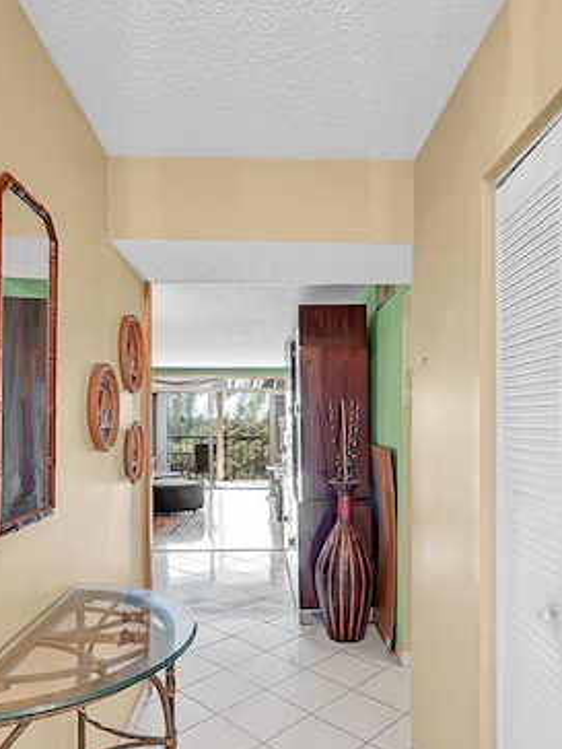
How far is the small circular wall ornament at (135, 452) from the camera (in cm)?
273.4
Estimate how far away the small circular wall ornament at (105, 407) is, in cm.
215.2
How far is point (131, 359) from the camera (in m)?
2.643
